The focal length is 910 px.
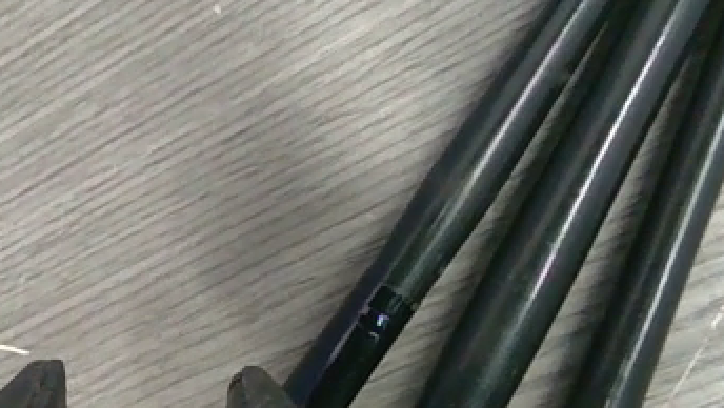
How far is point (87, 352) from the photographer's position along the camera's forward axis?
0.182 meters

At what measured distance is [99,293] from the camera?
18.1cm

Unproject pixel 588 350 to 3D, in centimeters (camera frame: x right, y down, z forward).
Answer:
(3.8, 2.5, 16.7)

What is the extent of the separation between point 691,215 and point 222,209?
0.264 feet

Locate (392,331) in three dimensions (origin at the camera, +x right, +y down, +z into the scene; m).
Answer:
(0.005, 0.023, 0.166)

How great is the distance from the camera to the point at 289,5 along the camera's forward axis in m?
0.174

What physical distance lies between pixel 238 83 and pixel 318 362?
0.055 m

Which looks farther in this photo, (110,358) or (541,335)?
(110,358)

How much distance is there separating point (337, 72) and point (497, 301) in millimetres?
51

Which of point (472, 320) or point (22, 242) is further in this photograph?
point (22, 242)

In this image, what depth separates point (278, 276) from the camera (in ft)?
0.582

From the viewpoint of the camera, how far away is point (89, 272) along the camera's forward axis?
18.1 centimetres

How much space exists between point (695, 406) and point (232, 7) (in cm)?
10.9

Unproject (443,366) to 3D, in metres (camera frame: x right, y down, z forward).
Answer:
(0.013, 0.028, 0.162)

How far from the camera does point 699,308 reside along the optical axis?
6.71 inches

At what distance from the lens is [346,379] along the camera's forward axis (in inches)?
6.52

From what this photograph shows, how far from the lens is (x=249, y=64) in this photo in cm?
17.5

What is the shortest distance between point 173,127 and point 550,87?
0.224 feet

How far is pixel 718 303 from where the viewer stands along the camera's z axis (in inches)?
6.69

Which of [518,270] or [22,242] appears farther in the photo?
[22,242]
